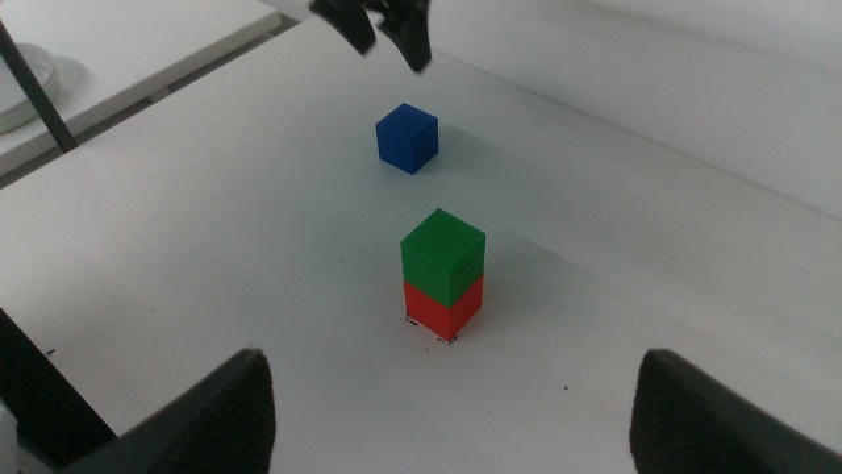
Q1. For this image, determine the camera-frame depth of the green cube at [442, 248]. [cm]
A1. About 46.5 centimeters.

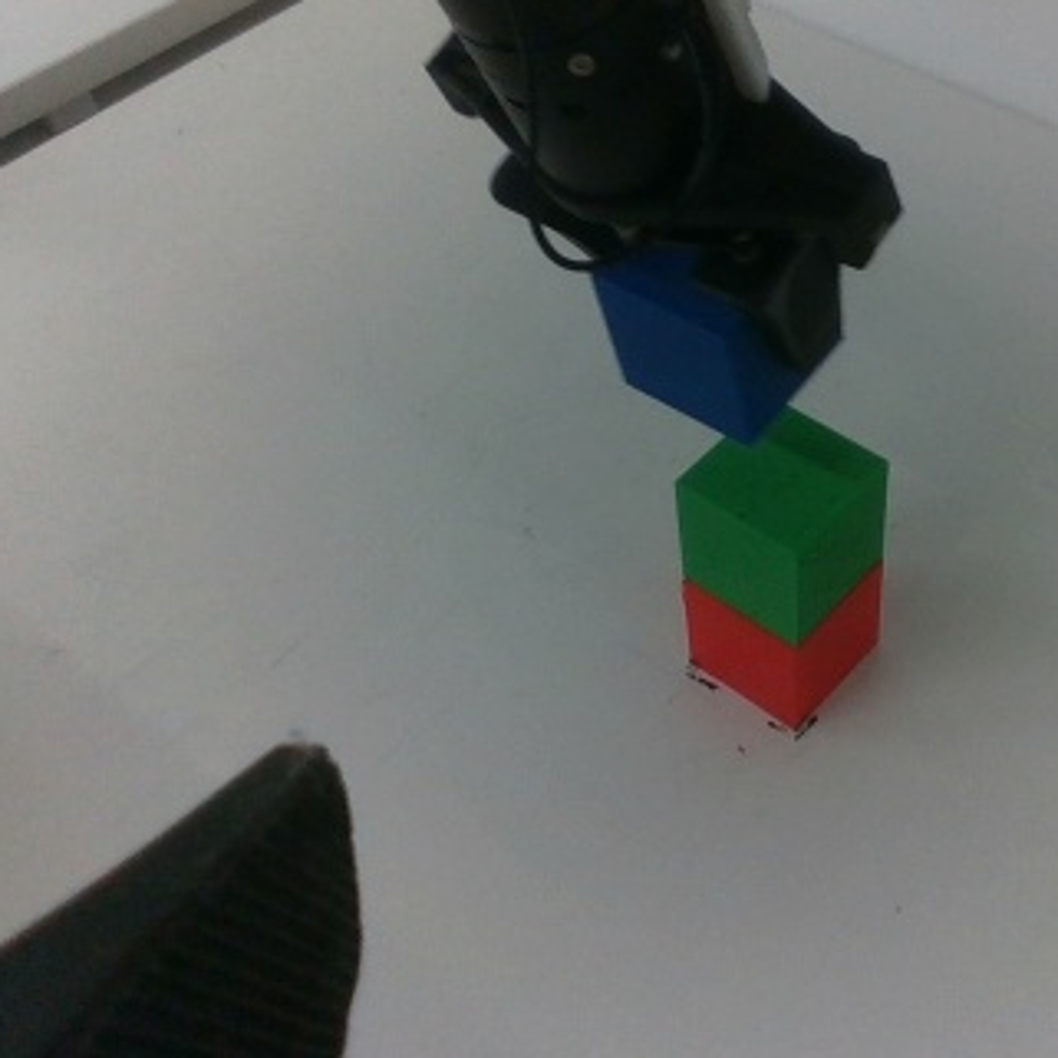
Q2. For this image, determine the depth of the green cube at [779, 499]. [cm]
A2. About 46.5 centimeters.

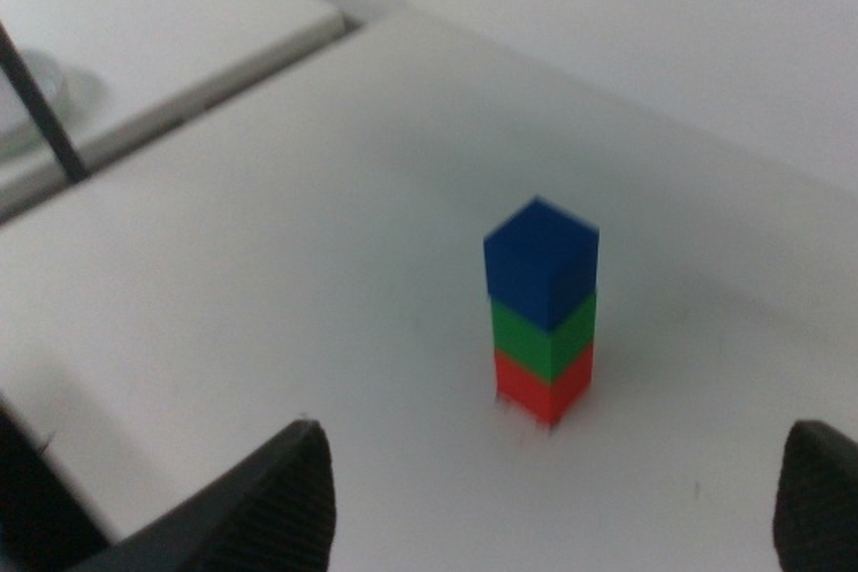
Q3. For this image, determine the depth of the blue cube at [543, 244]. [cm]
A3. About 42.3 centimeters.

